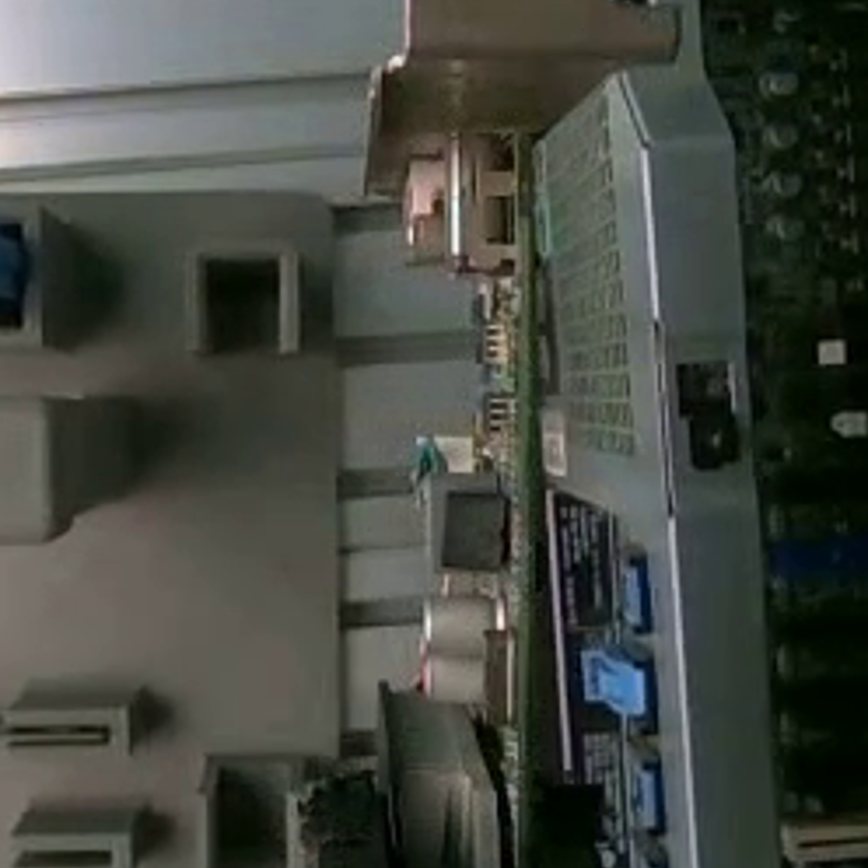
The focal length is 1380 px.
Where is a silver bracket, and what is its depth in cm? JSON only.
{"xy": [523, 26], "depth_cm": 12.3}
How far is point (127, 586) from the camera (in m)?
0.412
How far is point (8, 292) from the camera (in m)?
0.362
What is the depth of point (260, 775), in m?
0.403
